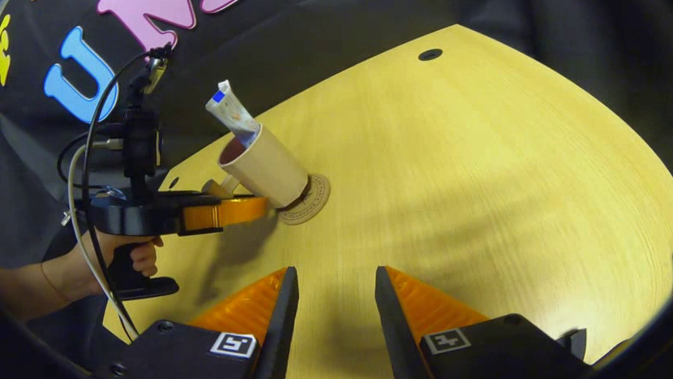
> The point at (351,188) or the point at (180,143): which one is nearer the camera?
Should be the point at (351,188).
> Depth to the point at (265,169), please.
Maybe 30 centimetres.
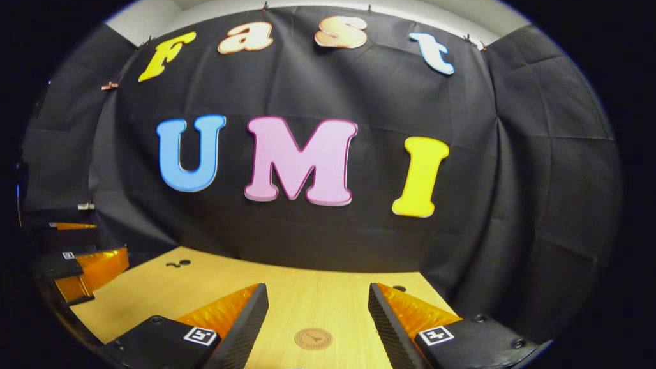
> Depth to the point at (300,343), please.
Maybe 32 centimetres.
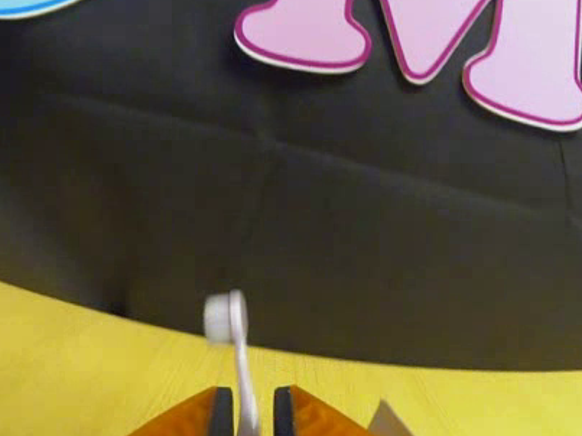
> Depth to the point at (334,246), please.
Maybe 42 centimetres.
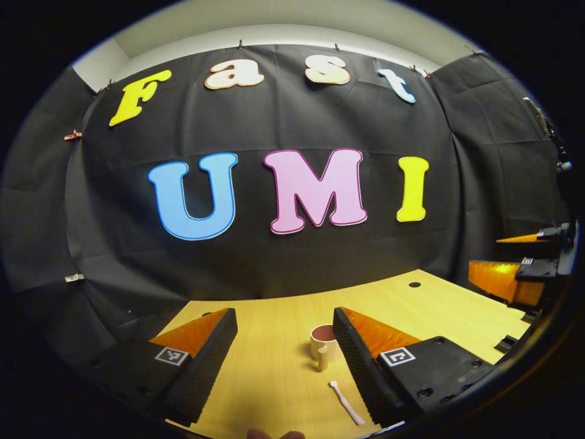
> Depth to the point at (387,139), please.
Maybe 66 centimetres.
